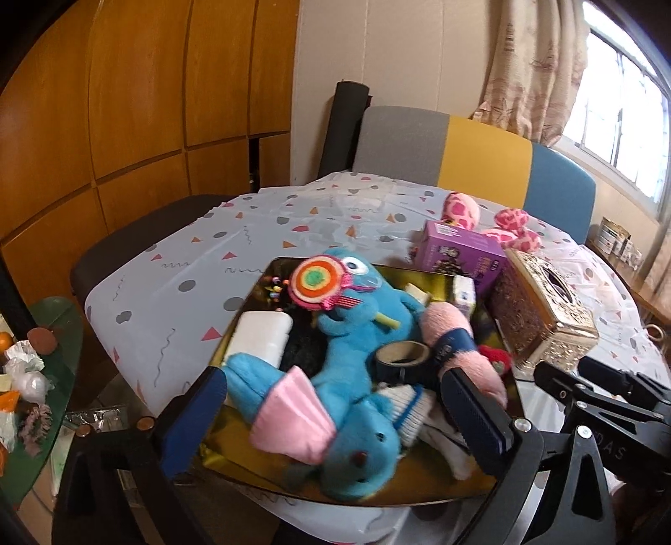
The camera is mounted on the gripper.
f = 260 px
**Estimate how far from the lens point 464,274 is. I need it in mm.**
I'd say 318 millimetres.

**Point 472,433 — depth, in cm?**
About 7.4 centimetres from the camera.

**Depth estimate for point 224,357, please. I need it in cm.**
Roughly 21.8 centimetres.

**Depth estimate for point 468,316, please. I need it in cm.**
I'd estimate 25.1 centimetres.

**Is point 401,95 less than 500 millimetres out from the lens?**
no

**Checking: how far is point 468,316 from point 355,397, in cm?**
Best guess: 15.2 centimetres.

